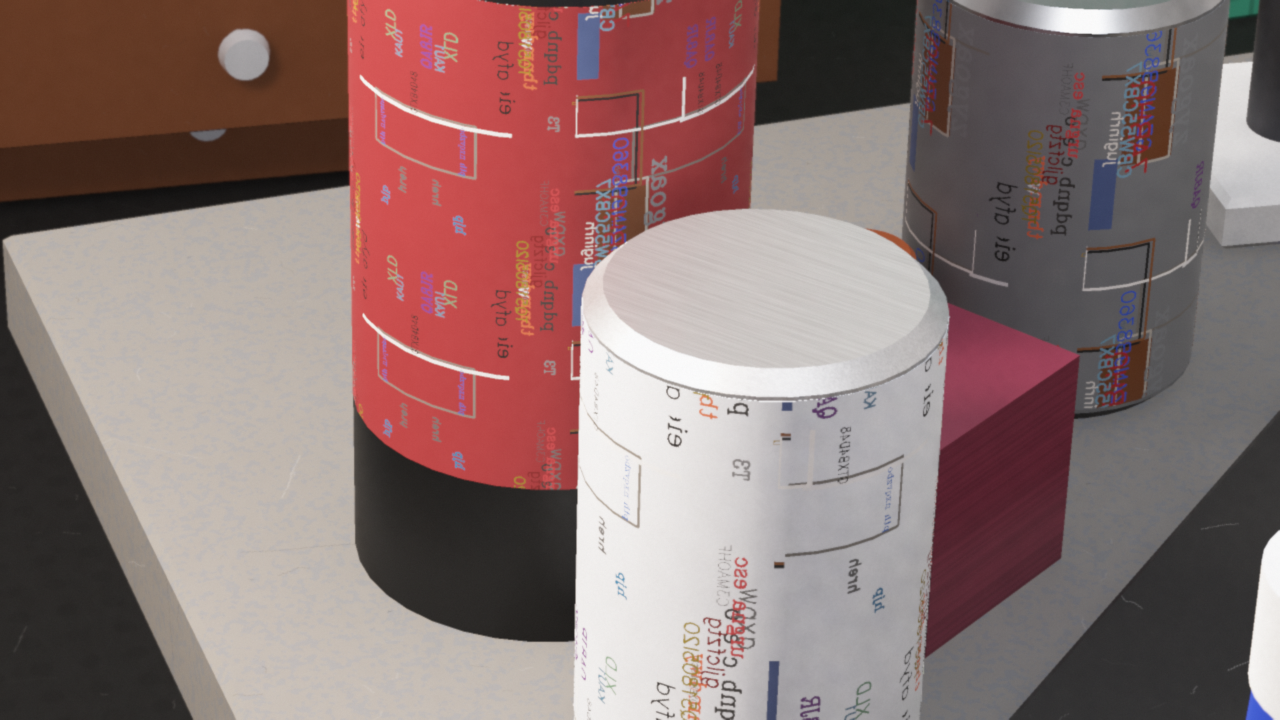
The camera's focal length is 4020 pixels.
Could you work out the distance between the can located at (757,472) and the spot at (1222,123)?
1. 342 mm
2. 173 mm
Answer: 1
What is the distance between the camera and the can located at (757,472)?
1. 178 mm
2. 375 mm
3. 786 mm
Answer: 3
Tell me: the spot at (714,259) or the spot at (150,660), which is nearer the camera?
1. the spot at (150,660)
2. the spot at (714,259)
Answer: 2
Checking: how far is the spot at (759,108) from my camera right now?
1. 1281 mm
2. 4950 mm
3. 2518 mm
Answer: 3
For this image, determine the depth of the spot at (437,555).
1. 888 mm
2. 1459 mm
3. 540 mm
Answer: 1
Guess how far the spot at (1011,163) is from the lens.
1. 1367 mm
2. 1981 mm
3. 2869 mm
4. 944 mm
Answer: 4
